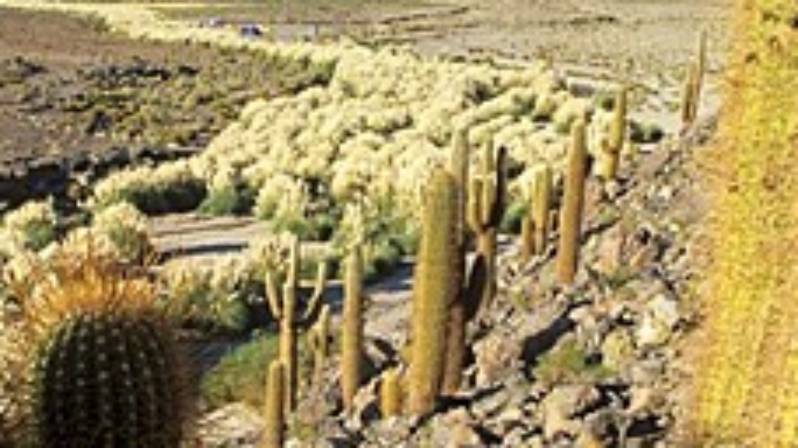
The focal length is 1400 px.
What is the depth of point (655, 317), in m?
8.680
